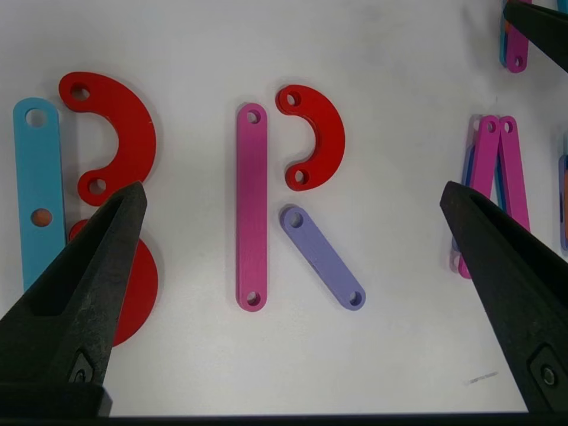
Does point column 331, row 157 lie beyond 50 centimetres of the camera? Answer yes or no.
no
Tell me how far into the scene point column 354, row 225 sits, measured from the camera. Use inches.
10.8 inches
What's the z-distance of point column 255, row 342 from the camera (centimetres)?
24.6 centimetres
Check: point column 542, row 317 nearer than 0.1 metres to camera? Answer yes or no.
yes
